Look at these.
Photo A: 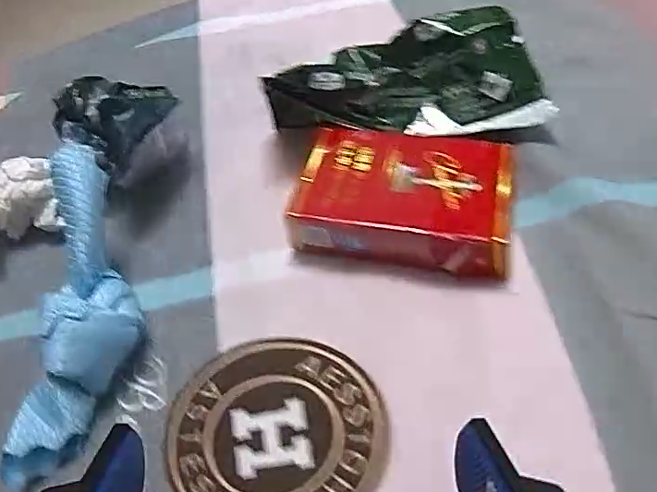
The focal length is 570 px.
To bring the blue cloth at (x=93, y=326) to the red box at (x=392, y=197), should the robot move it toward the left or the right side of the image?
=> Right
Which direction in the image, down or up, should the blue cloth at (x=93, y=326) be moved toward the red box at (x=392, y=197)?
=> Up
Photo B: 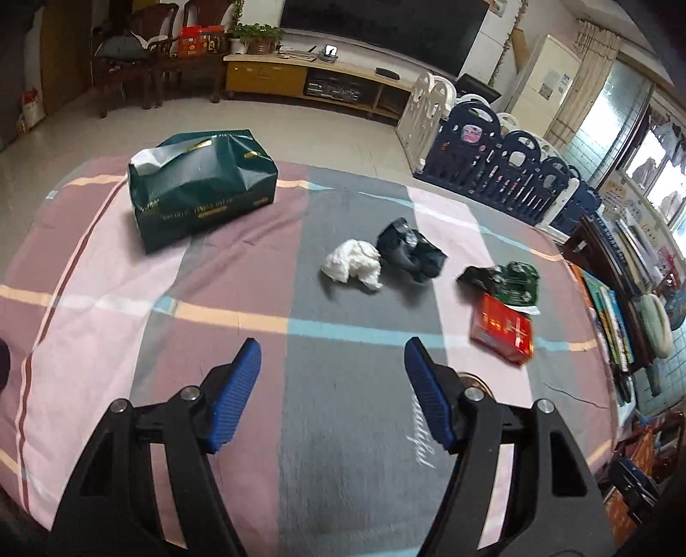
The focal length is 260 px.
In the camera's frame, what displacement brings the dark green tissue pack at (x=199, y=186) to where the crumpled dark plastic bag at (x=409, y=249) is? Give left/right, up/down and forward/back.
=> 20cm right, 6cm down, 4cm forward
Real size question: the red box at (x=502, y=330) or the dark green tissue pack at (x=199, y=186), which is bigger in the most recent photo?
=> The dark green tissue pack
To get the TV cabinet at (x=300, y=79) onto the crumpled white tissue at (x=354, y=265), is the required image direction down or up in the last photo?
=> Down
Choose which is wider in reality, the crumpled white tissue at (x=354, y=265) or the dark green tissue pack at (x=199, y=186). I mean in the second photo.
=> The dark green tissue pack
